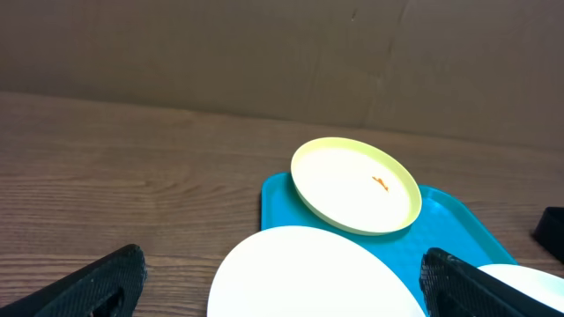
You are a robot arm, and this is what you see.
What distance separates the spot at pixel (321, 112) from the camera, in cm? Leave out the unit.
63.0
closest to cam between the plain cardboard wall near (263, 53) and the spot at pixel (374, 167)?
spot at pixel (374, 167)
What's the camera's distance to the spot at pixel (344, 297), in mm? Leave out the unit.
259
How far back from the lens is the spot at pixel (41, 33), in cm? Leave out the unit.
48.8
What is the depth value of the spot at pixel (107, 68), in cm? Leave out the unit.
53.1
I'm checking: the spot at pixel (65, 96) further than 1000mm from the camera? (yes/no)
no
